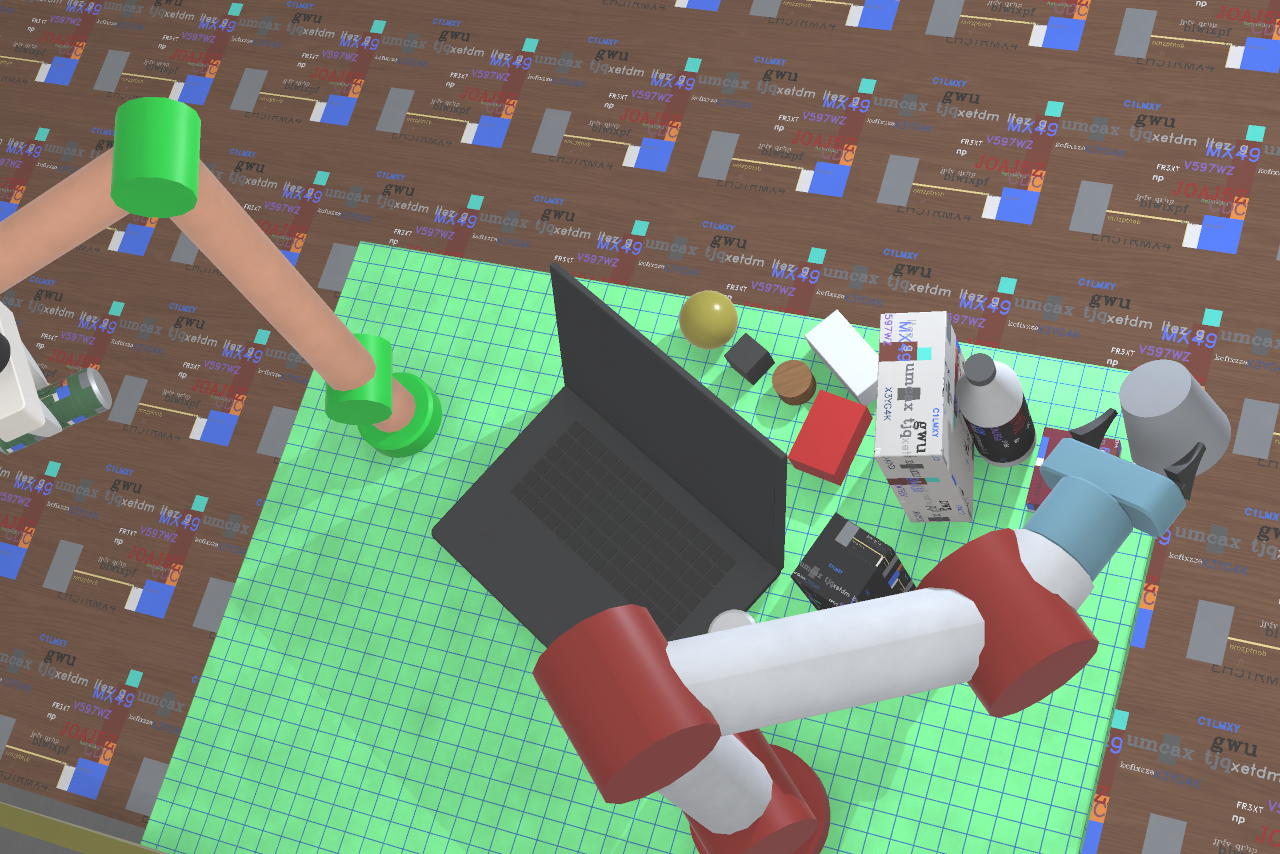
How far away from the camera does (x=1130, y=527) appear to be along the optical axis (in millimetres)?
1675

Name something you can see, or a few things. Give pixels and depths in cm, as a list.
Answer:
- block (830, 437): 212.2 cm
- cylinder (794, 382): 216.9 cm

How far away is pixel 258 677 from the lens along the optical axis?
7.436ft

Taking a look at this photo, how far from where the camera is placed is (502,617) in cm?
220.2

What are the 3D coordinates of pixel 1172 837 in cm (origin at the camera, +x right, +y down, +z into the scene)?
(71.9, 55.5, 265.6)

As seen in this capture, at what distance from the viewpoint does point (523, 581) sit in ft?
7.206

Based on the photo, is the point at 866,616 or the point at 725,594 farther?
the point at 725,594

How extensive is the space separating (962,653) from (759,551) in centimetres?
52.4

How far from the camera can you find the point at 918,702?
202.9 cm

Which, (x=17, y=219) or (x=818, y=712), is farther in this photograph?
(x=17, y=219)

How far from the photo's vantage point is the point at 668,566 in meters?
2.151

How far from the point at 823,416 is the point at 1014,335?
92.9cm

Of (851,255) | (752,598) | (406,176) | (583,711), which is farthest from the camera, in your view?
(406,176)

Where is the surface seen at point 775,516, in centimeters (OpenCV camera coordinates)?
(14.0, 9.2, 203.1)

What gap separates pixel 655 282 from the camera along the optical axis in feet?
10.473

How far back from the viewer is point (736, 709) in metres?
1.570

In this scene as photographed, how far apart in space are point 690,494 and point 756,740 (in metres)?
0.338

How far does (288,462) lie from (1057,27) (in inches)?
59.16
